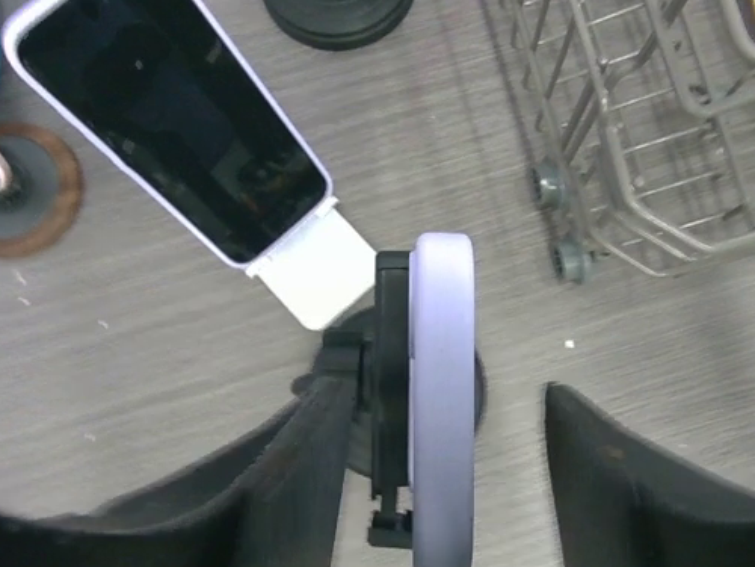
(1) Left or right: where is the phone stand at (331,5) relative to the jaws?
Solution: Confirmed: left.
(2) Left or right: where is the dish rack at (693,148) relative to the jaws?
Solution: Confirmed: right.
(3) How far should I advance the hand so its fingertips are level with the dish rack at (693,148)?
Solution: Something like 27.3 cm.
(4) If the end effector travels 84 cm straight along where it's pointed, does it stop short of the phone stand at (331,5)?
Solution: no
